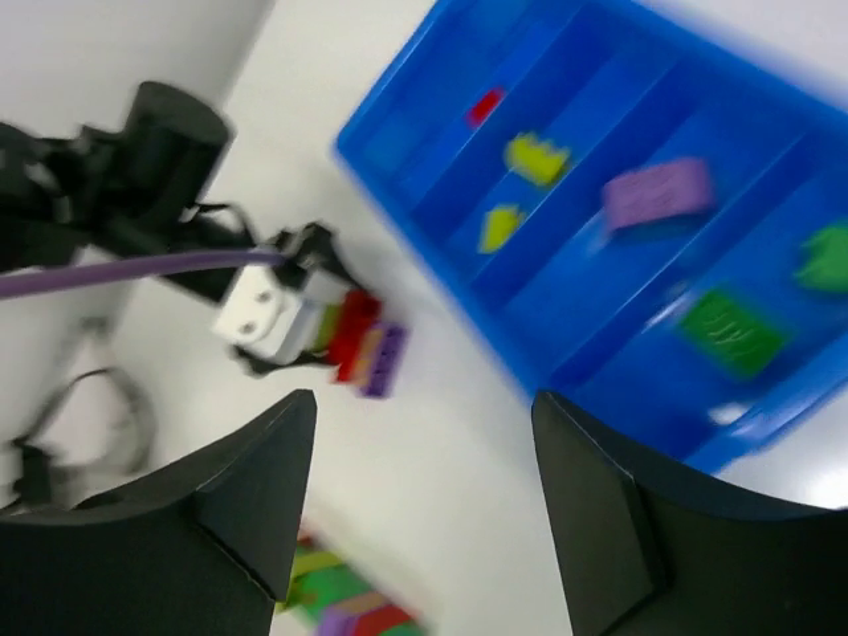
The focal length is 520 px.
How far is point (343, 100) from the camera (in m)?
0.547
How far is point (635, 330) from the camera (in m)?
0.320
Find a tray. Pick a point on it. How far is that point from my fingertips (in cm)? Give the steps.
Where the fingertips would meet: at (423, 400), depth ≈ 14.9 cm
Tray: at (437, 199), depth ≈ 38.9 cm
Ahead = object depth − fingertip depth = 38.9 − 14.9 = 24.0 cm
Right of the fingertips ≈ 0.6 cm
Down from the fingertips ≈ -11.5 cm
Straight-line distance = √(ahead² + right² + down²) = √(24.0² + 0.6² + (-11.5)²) = 26.6 cm
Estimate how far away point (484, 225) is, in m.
0.411
